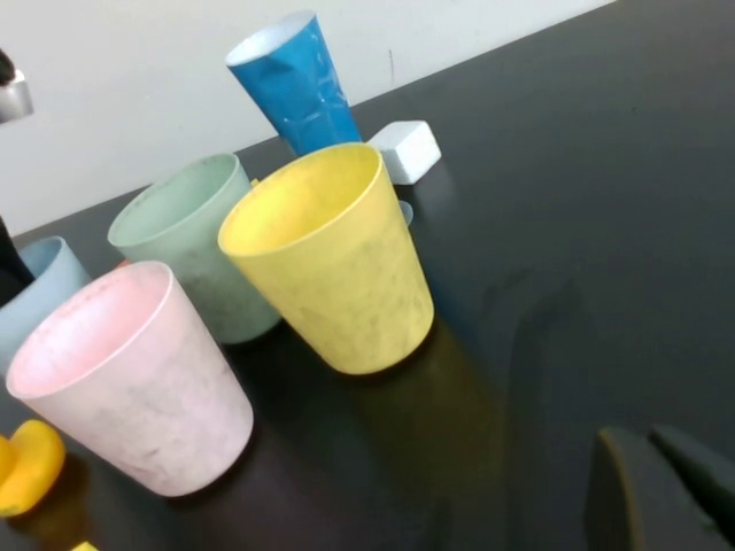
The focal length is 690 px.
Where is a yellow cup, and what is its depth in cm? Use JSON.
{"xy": [334, 270], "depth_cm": 26.9}
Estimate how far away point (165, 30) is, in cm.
57.7
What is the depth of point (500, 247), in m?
0.333
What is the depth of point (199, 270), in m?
0.358
